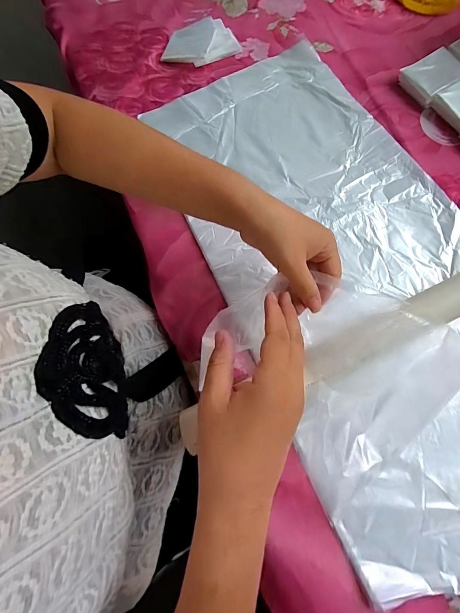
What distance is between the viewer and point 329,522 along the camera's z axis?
325mm

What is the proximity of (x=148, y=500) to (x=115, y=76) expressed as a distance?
59.2cm

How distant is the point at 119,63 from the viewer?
0.496 m

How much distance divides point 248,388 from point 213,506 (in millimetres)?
66

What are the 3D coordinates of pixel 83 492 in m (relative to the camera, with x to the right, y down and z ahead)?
(-0.084, 0.105, 0.247)

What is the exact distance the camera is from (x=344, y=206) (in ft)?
1.220

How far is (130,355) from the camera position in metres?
0.374

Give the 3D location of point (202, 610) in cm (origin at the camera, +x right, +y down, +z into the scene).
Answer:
(-0.9, 15.9, 22.8)

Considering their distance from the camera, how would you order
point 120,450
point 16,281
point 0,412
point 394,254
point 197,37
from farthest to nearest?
point 197,37, point 394,254, point 120,450, point 16,281, point 0,412

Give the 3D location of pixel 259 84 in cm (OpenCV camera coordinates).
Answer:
(4.7, -35.4, 43.1)

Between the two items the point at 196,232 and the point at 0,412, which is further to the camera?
the point at 196,232

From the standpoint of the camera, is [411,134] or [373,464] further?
[411,134]

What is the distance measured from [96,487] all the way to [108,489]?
1.5 cm

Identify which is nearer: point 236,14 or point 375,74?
point 375,74

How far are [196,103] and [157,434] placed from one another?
441 millimetres

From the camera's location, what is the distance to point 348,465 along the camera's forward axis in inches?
11.99

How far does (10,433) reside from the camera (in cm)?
22.8

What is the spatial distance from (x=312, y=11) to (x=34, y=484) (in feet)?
2.304

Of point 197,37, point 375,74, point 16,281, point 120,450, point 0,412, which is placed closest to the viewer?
point 0,412

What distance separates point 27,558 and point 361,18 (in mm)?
728

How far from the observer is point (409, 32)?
1.309 feet

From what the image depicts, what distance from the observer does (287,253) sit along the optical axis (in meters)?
0.263

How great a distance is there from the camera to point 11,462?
0.230m
